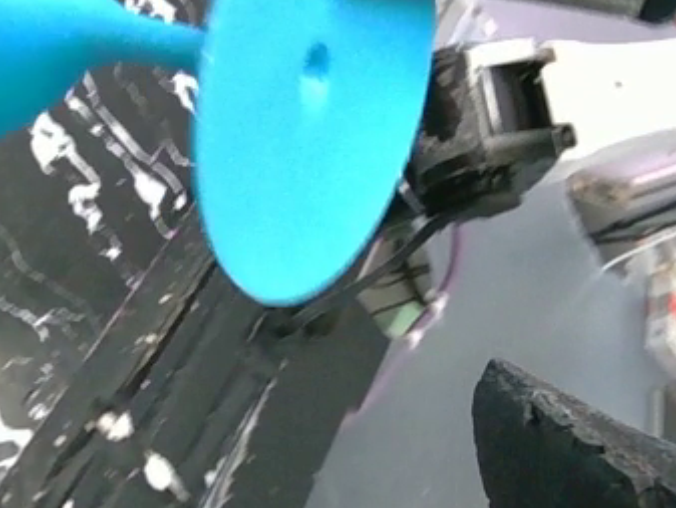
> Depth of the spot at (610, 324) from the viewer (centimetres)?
80.3 centimeters.
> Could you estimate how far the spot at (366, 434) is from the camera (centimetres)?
52.3 centimeters.
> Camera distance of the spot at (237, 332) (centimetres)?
47.1 centimeters.
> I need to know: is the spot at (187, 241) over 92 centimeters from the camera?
No.
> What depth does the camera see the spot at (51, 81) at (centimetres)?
16.3 centimeters.
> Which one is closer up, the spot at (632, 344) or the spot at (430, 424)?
The spot at (430, 424).
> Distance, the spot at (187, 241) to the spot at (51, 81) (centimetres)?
30.3 centimeters.
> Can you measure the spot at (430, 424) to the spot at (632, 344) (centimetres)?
32.9 centimeters.
